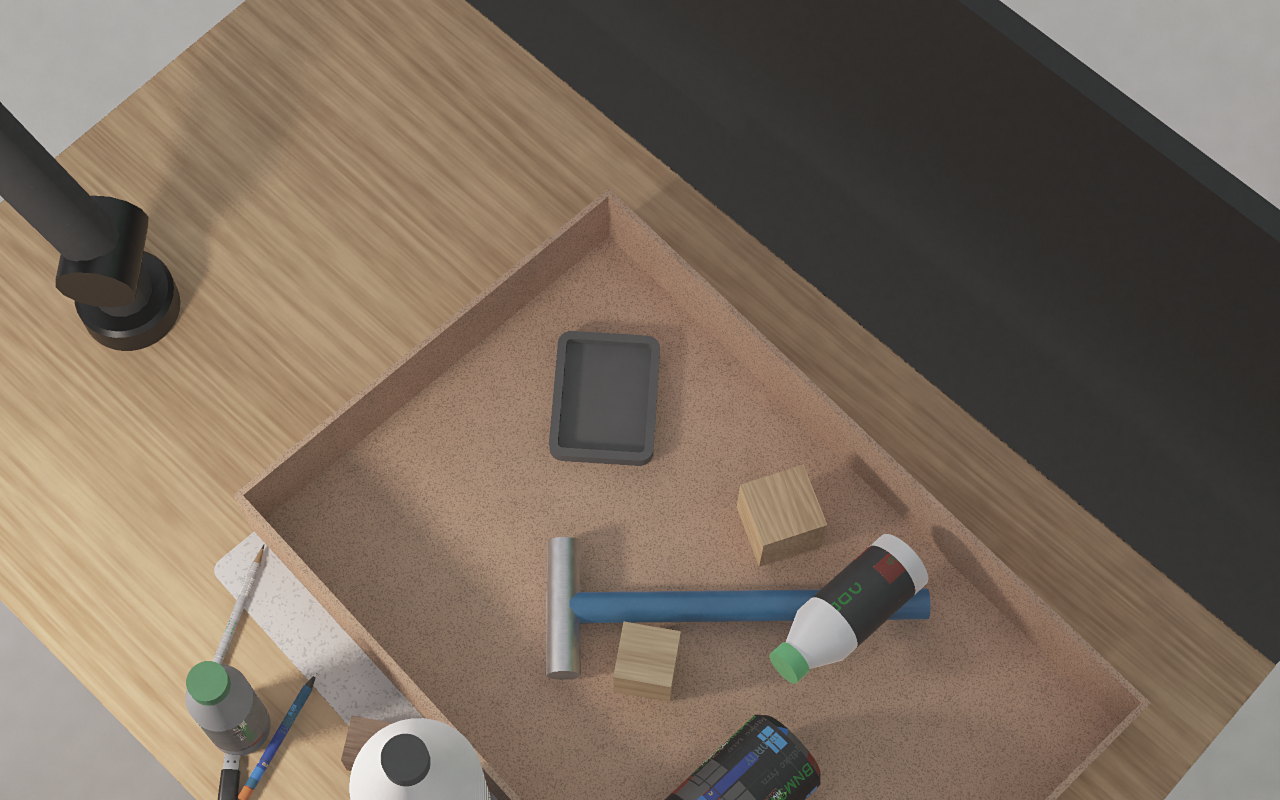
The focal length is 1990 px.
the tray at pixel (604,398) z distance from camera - 5.5 feet
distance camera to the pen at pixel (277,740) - 5.1 feet
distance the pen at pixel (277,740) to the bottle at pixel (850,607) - 1.5 feet
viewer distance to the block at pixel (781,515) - 5.2 feet
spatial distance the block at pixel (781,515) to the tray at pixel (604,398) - 0.6 feet
